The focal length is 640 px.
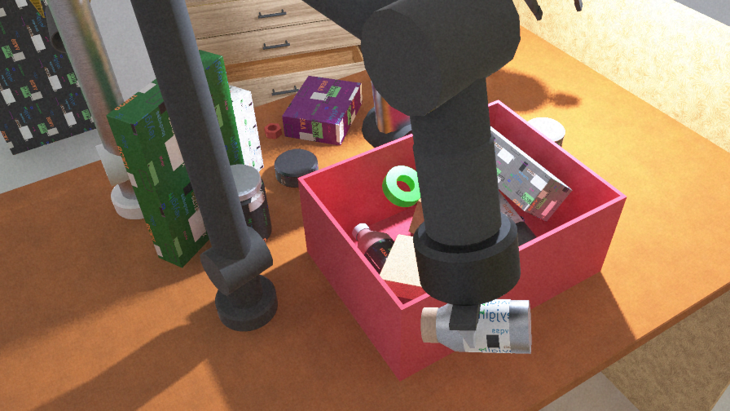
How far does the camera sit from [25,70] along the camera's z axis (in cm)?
260.1

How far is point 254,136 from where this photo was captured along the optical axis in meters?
1.218

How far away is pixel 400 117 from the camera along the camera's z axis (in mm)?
1115

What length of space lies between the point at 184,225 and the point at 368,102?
55.8 cm

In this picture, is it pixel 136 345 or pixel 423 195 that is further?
pixel 136 345

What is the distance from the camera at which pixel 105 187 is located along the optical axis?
1249 mm

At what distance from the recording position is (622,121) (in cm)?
136.4

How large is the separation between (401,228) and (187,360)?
427 mm

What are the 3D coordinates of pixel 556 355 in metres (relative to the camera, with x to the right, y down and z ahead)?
(0.287, 0.224, 0.949)

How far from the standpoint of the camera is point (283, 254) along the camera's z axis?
3.645 ft

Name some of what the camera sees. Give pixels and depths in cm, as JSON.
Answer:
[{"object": "box", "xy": [323, 110], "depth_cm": 132.7}, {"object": "bottle", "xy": [491, 332], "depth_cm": 51.5}, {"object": "can", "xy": [294, 166], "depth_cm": 122.7}]

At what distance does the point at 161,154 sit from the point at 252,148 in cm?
28.6

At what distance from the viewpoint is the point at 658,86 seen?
137.0 centimetres

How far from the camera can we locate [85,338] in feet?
3.254

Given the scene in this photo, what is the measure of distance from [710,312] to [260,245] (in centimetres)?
111.9

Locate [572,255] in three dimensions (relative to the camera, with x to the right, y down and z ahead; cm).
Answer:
(31.7, 7.7, 97.2)

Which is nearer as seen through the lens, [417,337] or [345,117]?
[417,337]

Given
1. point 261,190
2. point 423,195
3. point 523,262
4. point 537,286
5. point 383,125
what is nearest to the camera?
point 423,195
